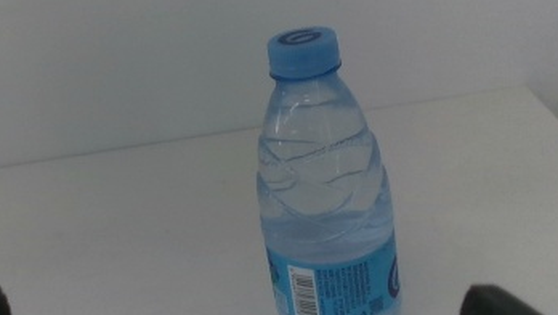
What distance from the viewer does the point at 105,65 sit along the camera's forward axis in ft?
2.04

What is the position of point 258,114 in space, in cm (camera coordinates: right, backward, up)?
(-1.8, -64.9, 3.8)

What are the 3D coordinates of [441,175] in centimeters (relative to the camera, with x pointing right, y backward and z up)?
(11.4, -53.1, -1.3)

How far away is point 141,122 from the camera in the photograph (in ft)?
2.13

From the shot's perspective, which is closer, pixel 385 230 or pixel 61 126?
pixel 385 230

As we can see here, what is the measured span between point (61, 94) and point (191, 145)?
0.420 feet

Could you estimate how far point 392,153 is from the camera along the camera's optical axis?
568 mm

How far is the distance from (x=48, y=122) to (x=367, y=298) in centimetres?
39.5

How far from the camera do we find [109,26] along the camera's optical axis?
0.60 m

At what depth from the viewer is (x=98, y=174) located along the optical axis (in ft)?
1.95

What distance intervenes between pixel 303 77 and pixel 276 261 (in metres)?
0.09

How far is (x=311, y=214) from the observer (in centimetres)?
34.0

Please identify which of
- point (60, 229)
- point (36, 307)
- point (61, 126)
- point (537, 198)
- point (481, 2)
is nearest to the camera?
point (36, 307)

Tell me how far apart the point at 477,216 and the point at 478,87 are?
0.19 meters

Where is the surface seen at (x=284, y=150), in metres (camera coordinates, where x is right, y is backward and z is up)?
(0.003, -0.335, 0.003)

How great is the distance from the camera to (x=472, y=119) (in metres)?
0.60

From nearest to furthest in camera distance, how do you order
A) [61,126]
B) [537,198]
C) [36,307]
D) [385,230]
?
1. [385,230]
2. [36,307]
3. [537,198]
4. [61,126]

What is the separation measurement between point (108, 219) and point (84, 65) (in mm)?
162

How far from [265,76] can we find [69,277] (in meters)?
0.26

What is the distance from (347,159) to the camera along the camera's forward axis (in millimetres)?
334

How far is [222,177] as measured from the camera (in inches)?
22.39

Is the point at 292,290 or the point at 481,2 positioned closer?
the point at 292,290

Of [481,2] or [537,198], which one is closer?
[537,198]
